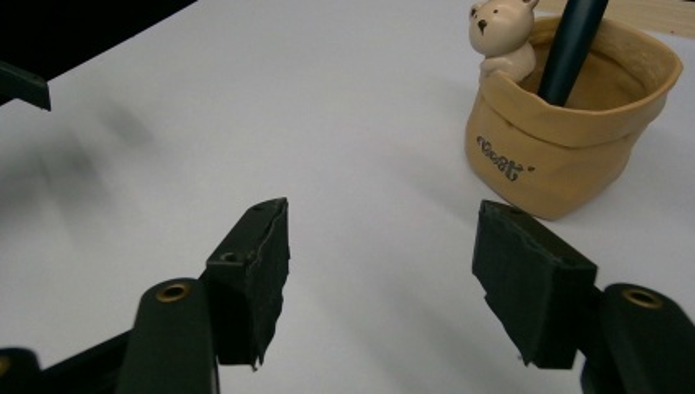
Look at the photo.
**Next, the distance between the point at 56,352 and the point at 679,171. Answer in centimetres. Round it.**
38

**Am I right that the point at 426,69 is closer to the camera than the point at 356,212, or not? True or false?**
false

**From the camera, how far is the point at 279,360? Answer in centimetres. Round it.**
18

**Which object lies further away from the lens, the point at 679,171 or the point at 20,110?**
point at 20,110

